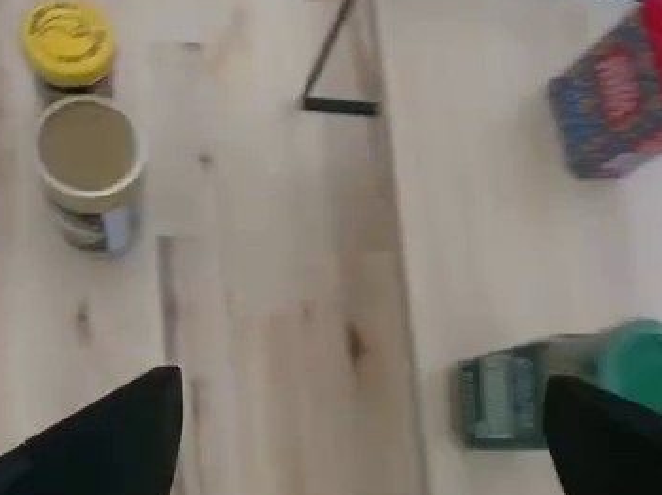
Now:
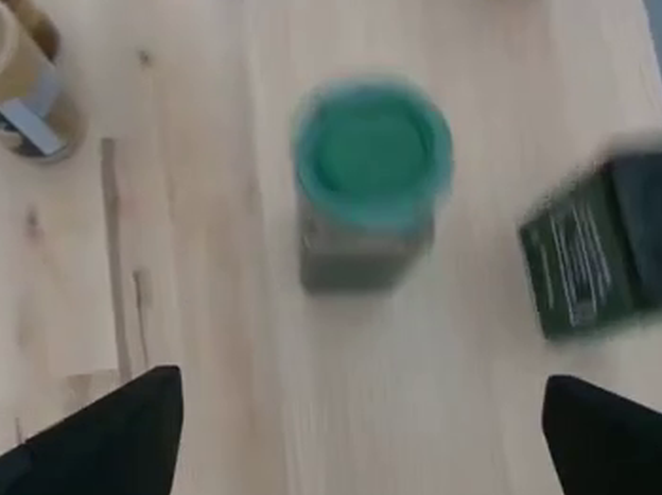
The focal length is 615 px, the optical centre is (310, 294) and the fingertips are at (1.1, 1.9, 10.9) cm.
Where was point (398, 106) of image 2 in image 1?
[654, 339]
